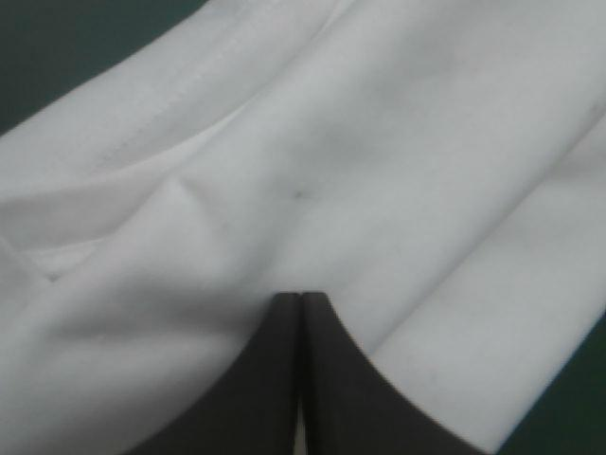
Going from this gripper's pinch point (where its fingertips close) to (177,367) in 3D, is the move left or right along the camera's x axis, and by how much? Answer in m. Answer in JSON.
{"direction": "left", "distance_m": 0.031}

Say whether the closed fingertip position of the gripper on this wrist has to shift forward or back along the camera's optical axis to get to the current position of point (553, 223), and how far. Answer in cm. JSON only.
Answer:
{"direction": "forward", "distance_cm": 3.0}

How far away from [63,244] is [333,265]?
0.221 ft

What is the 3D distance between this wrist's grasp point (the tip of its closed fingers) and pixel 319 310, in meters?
0.02

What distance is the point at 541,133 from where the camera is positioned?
0.14m

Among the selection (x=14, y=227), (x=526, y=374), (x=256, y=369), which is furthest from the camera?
(x=526, y=374)

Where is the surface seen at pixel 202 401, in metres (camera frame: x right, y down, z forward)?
(-0.015, 0.030, 0.072)

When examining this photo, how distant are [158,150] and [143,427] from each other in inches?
2.67

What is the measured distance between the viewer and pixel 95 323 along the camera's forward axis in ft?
0.36

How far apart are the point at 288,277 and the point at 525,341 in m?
0.08

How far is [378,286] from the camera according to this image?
0.417ft

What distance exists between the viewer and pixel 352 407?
0.07 m

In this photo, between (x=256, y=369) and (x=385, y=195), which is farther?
(x=385, y=195)

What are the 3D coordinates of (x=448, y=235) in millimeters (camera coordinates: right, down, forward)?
(42, 9, 133)

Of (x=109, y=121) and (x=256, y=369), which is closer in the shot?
(x=256, y=369)

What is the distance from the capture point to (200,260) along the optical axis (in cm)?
11.2

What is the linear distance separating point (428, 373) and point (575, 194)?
75 millimetres

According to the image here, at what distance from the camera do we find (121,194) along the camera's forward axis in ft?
0.38

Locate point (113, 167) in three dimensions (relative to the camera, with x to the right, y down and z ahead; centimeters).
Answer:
(-4.6, -0.9, 11.5)

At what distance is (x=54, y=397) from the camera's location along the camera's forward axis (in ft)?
0.35

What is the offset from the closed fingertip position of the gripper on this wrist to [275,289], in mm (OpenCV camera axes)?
(-8, -10, 0)

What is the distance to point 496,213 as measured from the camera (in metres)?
0.14

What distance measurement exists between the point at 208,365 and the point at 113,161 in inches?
2.19

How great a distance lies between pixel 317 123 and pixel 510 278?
0.259 ft

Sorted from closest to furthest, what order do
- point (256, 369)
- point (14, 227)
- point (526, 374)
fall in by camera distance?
point (256, 369) → point (14, 227) → point (526, 374)

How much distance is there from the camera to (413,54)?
0.13 meters
